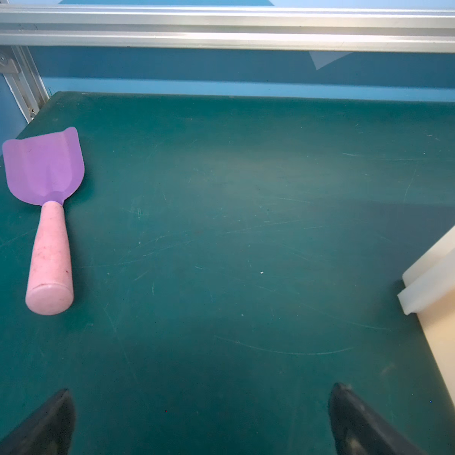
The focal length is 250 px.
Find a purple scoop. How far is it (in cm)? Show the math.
Pixel: (43, 160)
Opposite edges: (7, 177), (83, 162)
Span in pixels = √((83 − 7)² + (177 − 162)²) = 77 px
Physical span ≈ 6.5 cm
Depth = focal length × physical span / span in pixels = 250 × 6.5 / 77 = 21.1 cm
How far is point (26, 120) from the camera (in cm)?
37.1
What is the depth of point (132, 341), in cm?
16.3
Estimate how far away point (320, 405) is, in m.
0.142
